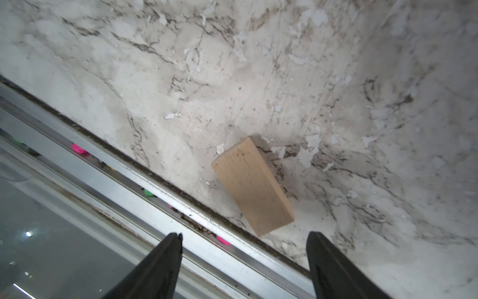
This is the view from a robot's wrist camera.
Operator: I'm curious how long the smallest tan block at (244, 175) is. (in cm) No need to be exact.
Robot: 6 cm.
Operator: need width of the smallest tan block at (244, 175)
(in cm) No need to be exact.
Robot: 3 cm.
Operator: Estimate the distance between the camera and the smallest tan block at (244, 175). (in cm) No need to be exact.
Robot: 11 cm.
